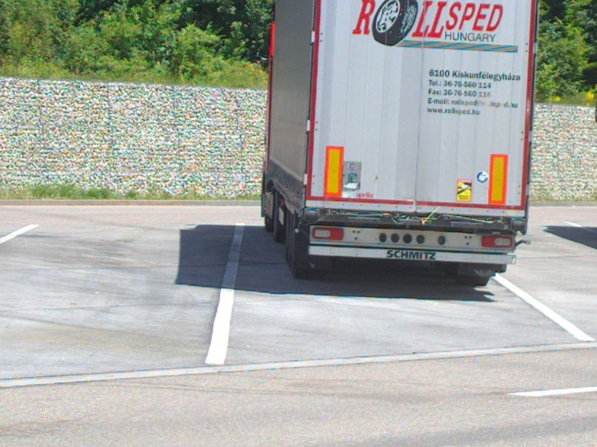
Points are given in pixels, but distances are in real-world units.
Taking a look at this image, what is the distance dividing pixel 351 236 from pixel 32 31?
28.1 meters

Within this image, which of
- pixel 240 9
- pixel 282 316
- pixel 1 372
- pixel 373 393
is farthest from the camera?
pixel 240 9

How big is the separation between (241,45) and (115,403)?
4420 cm

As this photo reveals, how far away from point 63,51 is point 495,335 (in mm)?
32579

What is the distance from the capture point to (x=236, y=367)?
746 inches

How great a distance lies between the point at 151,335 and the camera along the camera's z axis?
21310mm

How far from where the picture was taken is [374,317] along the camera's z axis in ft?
78.8

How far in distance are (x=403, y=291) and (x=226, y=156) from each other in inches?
1091

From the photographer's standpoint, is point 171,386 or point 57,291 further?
point 57,291

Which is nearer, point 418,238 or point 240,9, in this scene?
point 418,238

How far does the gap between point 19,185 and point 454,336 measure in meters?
29.2

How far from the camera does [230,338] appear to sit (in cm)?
2131

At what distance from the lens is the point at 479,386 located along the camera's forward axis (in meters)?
17.3

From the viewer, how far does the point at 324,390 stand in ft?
55.1

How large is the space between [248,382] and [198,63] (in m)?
41.2

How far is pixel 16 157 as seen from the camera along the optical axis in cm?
5062

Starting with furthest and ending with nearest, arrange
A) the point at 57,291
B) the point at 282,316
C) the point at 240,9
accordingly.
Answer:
the point at 240,9 → the point at 57,291 → the point at 282,316

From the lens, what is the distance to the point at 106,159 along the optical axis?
52499 millimetres

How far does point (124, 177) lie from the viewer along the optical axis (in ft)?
173

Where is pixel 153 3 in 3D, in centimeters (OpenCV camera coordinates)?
(-352, -528, 5735)

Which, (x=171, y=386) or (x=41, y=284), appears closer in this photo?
(x=171, y=386)

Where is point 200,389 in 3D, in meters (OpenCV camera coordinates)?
(-0.70, 1.17, 16.79)

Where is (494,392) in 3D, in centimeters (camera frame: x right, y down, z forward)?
(139, 119, 1672)
